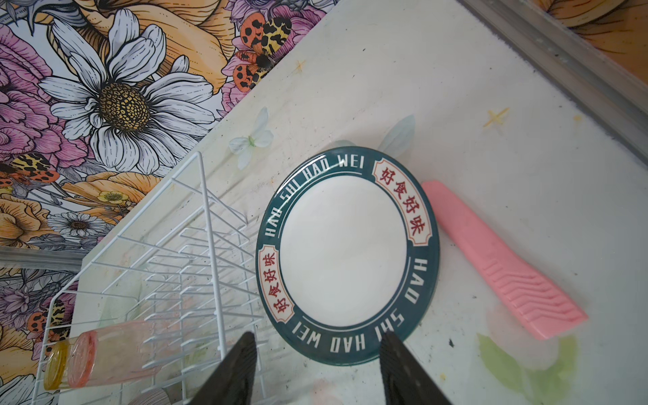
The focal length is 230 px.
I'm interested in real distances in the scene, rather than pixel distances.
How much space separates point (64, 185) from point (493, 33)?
2.766ft

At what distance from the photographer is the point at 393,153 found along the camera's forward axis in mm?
262

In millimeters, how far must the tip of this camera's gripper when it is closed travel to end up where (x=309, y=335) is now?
146

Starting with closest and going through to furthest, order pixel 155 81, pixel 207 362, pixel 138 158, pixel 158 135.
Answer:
1. pixel 207 362
2. pixel 155 81
3. pixel 158 135
4. pixel 138 158

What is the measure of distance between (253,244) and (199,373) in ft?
0.642

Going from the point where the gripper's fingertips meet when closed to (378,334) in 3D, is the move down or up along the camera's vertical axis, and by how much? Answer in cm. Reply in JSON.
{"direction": "down", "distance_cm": 4.5}

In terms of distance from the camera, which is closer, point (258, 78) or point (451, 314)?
point (451, 314)

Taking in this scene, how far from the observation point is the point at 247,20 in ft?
1.254

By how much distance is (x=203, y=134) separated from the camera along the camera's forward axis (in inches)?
21.07

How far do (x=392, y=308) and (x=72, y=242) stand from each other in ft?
3.210

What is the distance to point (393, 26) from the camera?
0.304 m

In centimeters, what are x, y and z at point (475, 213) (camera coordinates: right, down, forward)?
(14.4, -0.1, 20.6)

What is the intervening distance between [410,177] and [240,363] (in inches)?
7.17

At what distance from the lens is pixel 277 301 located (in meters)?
0.255

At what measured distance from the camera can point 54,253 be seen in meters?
0.718

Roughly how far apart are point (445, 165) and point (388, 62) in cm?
15.8

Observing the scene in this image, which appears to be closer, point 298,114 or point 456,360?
point 456,360

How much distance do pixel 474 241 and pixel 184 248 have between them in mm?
465

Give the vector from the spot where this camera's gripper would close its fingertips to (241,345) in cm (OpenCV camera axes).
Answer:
(-2.6, -0.7, -1.3)

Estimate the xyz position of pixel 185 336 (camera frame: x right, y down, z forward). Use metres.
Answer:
(-0.218, 0.189, 0.376)

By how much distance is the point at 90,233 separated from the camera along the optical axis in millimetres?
704

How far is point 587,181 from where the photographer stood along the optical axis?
17.3 centimetres

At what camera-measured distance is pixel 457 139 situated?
0.229 metres

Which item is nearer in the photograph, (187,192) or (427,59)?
(427,59)

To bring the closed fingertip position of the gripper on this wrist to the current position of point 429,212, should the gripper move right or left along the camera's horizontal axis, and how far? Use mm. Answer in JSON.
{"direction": "right", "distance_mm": 93}

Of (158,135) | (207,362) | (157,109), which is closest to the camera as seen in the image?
(207,362)

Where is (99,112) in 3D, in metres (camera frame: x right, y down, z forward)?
(-0.412, -0.182, 0.429)
